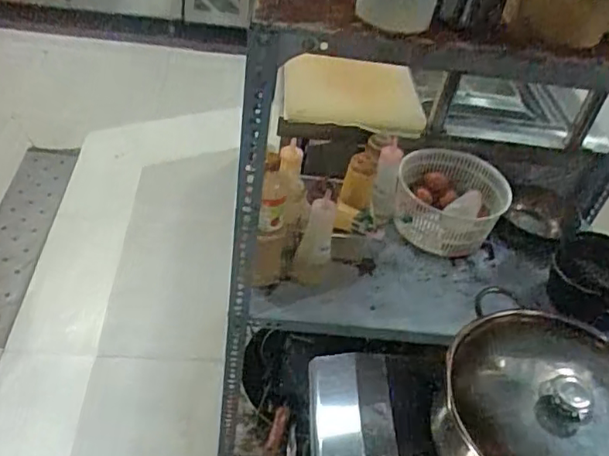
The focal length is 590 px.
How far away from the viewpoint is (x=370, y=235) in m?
1.127

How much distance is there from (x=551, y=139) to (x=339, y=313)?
632mm

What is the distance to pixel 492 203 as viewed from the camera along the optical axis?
125.8cm

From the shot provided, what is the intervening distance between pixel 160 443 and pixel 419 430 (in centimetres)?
92.9

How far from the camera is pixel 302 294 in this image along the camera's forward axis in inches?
42.67

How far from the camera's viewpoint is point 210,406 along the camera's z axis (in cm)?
154.4

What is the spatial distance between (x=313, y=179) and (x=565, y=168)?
1.872 ft

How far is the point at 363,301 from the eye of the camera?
108.8cm

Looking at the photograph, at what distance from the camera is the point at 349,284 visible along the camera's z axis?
1.120 m

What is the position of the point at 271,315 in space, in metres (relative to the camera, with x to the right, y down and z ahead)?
(-0.060, 0.163, 1.100)

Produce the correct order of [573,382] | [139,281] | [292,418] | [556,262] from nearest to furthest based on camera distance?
1. [573,382]
2. [556,262]
3. [292,418]
4. [139,281]

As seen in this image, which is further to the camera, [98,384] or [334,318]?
[98,384]

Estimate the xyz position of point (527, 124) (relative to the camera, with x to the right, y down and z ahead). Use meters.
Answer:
(0.476, -0.221, 1.279)

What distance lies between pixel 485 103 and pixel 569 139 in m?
0.229

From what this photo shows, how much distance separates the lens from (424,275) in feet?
3.824

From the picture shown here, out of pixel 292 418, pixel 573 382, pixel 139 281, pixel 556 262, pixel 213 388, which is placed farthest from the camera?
pixel 139 281

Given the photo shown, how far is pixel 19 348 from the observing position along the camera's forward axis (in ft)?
5.482

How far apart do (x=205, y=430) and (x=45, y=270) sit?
0.742m

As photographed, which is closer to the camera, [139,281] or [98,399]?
[98,399]

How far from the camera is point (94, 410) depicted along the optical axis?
5.199ft

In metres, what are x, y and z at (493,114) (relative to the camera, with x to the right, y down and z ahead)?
(0.420, -0.254, 1.331)

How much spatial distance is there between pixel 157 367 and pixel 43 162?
3.257 feet
